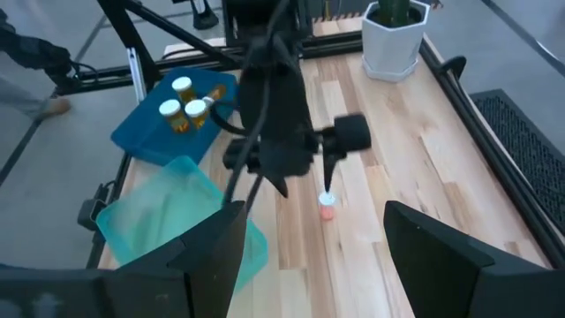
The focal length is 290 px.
farthest of the spot at pixel (65, 208) and the spot at pixel (88, 107): spot at pixel (88, 107)
relative depth the spot at pixel (545, 146) wrt the spot at pixel (347, 109) (cm): 19.1
the spot at pixel (279, 156) distance from viewpoint (cm): 29.2
estimated 3D distance, the spot at pixel (545, 146) to the spot at pixel (279, 156) (cm): 97.4
measured depth of the spot at pixel (531, 38) (cm): 218.9
the spot at pixel (191, 299) depth from viewpoint (cm): 6.5
the spot at pixel (65, 208)–the spot at pixel (347, 109) distance (cm): 175.5
the spot at pixel (531, 38)–the spot at pixel (88, 107) distance (cm): 346.5
